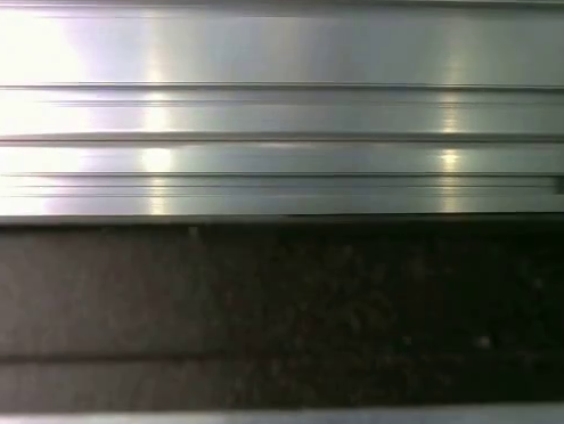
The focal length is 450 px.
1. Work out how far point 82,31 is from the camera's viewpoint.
8.0 in.
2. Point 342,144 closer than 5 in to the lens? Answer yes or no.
No.
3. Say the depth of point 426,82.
8.0 in.
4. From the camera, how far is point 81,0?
8.0 in.
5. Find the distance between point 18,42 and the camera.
8.0 in.
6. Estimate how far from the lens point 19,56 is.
8.1 in.
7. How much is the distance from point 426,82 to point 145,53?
5.1 in.
